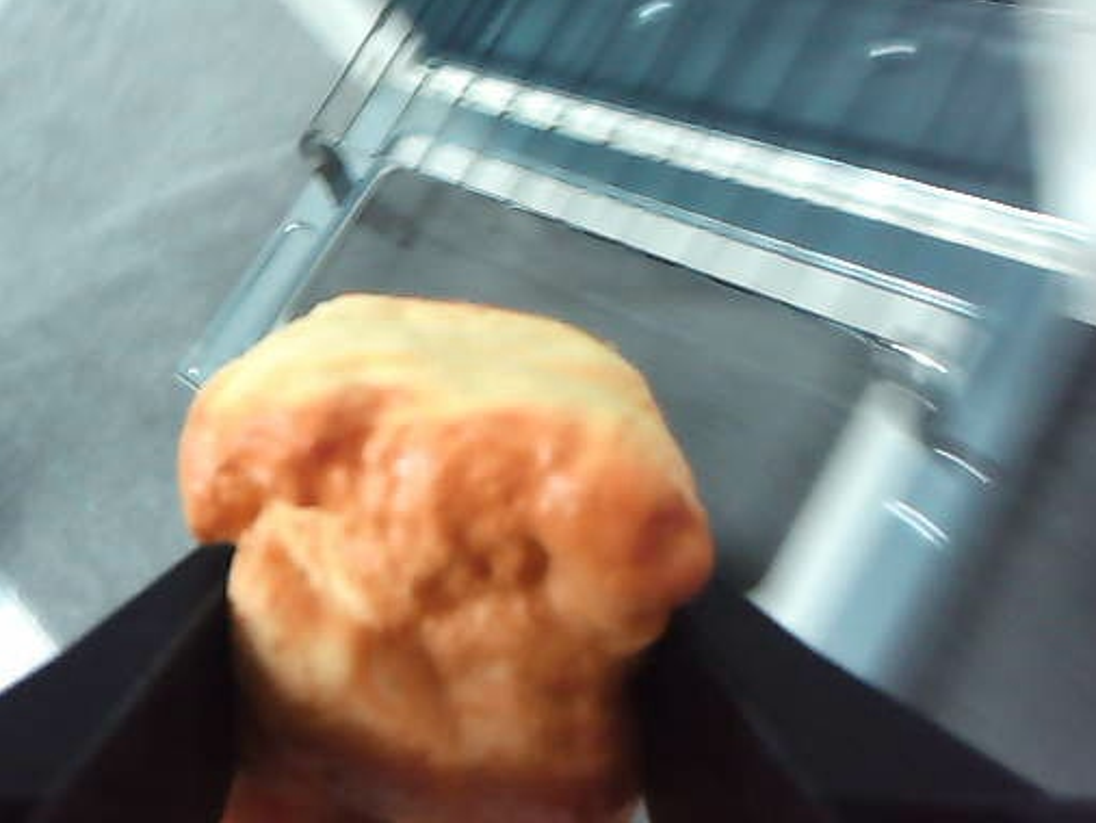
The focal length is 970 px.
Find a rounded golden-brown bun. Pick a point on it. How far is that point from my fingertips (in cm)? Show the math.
Where the fingertips would meet: pixel (439, 534), depth ≈ 12.3 cm
Rounded golden-brown bun: pixel (447, 575), depth ≈ 8.2 cm
Forward = object depth − fingertip depth = 8.2 − 12.3 = -4.1 cm
Right of the fingertips ≈ 0.0 cm
Down from the fingertips ≈ -0.7 cm
Distance = √(forward² + right² + down²) = √((-4.1)² + 0.0² + (-0.7)²) = 4.2 cm
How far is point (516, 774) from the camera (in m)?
0.08
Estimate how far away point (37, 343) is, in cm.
55.2
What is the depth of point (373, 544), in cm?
8.2
